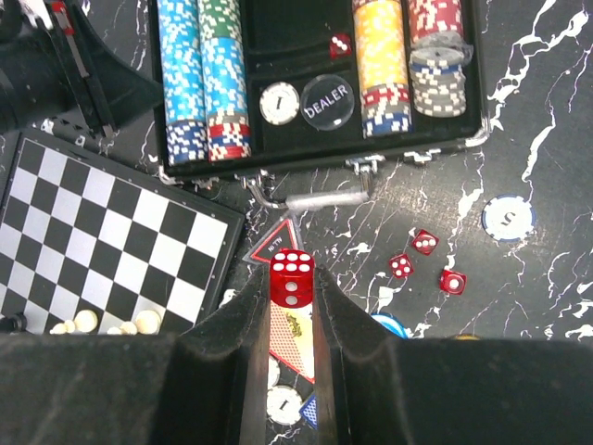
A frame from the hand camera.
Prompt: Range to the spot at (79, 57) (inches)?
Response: The camera is 10.6 inches from the spot at (79, 57).

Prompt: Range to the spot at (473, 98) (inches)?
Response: The camera is 11.2 inches from the spot at (473, 98).

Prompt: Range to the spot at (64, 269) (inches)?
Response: The camera is 16.2 inches from the spot at (64, 269).

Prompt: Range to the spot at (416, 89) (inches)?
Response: The camera is 11.3 inches from the spot at (416, 89).

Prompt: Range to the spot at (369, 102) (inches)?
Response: The camera is 11.5 inches from the spot at (369, 102).

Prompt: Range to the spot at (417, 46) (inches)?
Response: The camera is 11.2 inches from the spot at (417, 46).

